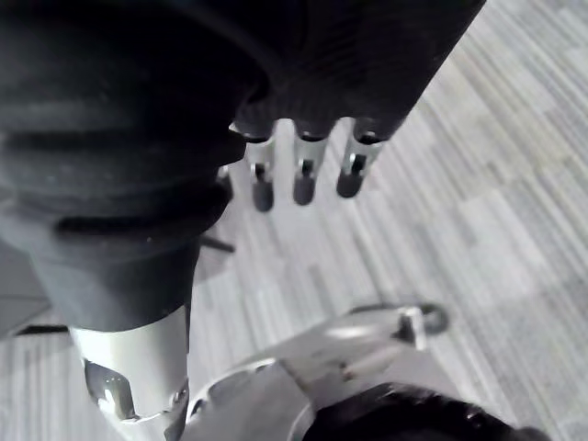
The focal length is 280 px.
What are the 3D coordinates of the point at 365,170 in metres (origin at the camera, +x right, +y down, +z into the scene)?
(0.044, -0.034, 0.157)

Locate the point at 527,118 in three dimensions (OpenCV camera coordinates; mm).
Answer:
(513, -239, 590)

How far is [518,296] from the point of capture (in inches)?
21.04

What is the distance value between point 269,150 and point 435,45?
3.49 inches

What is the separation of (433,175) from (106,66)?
0.708 metres

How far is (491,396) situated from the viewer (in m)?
0.516

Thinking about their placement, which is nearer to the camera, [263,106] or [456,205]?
[263,106]

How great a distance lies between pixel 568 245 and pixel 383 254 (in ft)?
1.091

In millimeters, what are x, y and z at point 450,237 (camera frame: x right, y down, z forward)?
(351, 15, 598)

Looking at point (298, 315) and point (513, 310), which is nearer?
point (513, 310)

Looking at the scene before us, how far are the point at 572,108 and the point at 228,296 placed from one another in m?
0.888

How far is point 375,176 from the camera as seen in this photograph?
2.248 feet

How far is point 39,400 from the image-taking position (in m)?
0.979

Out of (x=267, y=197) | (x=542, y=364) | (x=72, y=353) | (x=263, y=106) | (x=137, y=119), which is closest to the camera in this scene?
(x=137, y=119)

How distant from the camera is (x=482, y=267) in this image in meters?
0.566

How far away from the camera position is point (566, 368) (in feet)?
1.585

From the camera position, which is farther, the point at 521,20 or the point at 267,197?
the point at 521,20

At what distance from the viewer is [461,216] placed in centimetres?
59.9

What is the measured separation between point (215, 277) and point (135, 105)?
0.796 m

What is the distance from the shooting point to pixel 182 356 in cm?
7.3

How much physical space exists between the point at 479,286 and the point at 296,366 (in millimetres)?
566

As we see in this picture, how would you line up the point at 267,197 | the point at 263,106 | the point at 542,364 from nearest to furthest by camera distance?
the point at 263,106 < the point at 267,197 < the point at 542,364

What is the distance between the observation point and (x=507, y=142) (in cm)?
59.5
